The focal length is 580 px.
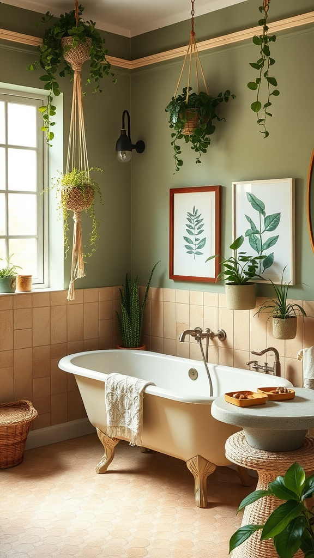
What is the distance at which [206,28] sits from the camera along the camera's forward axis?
12.9 ft

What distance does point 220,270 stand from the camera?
3949 millimetres

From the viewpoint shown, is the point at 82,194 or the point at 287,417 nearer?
the point at 287,417

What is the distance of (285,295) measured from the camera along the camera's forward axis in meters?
3.52

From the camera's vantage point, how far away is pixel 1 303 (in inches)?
153

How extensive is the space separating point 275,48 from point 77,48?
4.23ft

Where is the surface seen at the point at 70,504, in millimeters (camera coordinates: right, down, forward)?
(-479, 1252, 3217)

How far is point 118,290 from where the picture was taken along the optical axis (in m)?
4.58

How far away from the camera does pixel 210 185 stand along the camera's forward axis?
3998mm

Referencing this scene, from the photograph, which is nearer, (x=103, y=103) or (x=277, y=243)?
(x=277, y=243)

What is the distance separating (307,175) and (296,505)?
2.47 metres

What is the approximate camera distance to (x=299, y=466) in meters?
1.38

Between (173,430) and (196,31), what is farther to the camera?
(196,31)

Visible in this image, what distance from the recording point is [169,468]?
3742mm

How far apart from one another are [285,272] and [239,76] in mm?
1312

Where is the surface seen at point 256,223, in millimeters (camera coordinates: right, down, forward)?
(631, -351, 3684)

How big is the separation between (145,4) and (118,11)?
0.79ft

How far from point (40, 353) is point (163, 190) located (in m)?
1.51

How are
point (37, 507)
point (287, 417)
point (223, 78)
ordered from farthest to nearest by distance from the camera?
point (223, 78), point (37, 507), point (287, 417)

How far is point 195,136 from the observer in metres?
3.82

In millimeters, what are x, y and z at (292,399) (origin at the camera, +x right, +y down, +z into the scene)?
(608, 542, 2605)

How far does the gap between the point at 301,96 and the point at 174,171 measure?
1152 millimetres

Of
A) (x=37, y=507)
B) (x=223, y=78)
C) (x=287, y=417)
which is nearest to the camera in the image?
(x=287, y=417)
